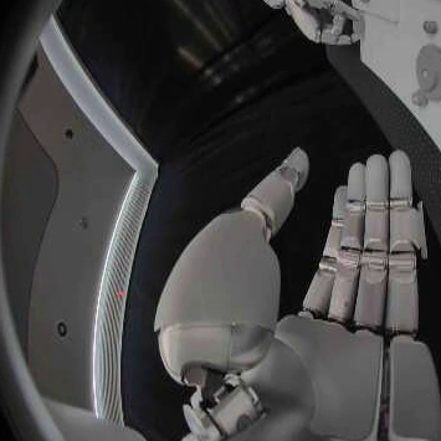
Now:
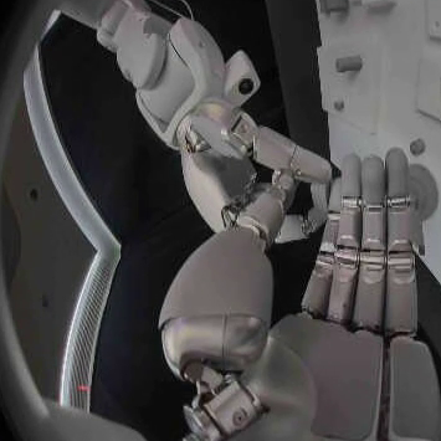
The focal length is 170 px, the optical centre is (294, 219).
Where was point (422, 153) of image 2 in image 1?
[435, 34]
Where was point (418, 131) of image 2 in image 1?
[430, 14]
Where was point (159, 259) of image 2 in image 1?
[196, 168]
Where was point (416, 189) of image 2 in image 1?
[431, 66]
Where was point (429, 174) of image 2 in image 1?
out of view
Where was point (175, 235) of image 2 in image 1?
[211, 146]
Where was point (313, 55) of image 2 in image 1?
out of view
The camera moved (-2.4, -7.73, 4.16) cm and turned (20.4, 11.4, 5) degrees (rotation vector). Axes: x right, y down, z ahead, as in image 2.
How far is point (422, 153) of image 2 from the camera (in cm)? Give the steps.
In image 1: (435, 34)
Lens distortion: too large to triangulate
Depth ≈ 16.2 cm
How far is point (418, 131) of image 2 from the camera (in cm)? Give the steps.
In image 1: (430, 14)
Lens distortion: too large to triangulate
Depth ≈ 15.6 cm
